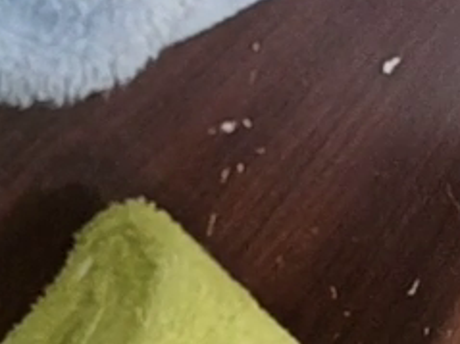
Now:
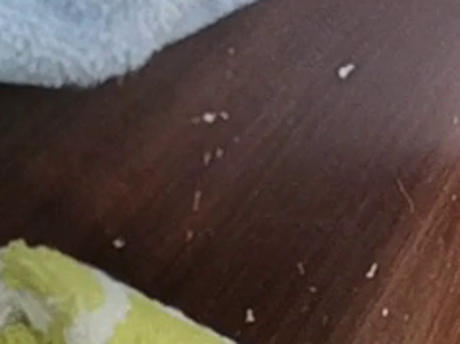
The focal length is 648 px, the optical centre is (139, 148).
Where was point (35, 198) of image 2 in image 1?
[9, 234]
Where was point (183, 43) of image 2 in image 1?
[194, 41]
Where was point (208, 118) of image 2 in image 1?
[227, 127]
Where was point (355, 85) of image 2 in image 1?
[400, 81]
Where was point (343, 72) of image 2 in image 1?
[387, 67]
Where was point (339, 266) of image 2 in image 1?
[377, 286]
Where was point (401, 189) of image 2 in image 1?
[448, 195]
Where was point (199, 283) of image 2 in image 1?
hidden
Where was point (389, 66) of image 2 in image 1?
[439, 58]
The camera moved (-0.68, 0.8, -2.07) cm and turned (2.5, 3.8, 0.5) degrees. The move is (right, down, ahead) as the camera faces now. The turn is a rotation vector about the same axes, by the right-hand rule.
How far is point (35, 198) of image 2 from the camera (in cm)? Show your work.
Match in image 1: (9, 234)
Lens distortion: small
Corrected for the turn = (9, 234) rotated by (-2.5, -3.8, -0.5) degrees = (-37, 266)
Parallax in x = -37 - 35 = -72 px
Pixels from centre = -37 - 139 = -176 px
Depth = (focal length * move right - pixels from centre * move ahead) / parallax = (648 * (-0.68) - (-176) * (-2.07)) / (-72) = (-440.64 - 364.32) / (-72) = -804.96 / (-72) = 11.2 cm
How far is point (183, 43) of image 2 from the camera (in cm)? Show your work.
Match in image 1: (194, 41)
Lens distortion: small
Corrected for the turn = (194, 41) rotated by (-2.5, -3.8, -0.5) degrees = (150, 70)
Parallax in x = 150 - 183 = -33 px
Pixels from centre = 150 - 139 = 11 px
Depth = (focal length * move right - pixels from centre * move ahead) / parallax = (648 * (-0.68) - 11 * (-2.07)) / (-33) = (-440.64 - (-22.77)) / (-33) = -417.87 / (-33) = 12.7 cm
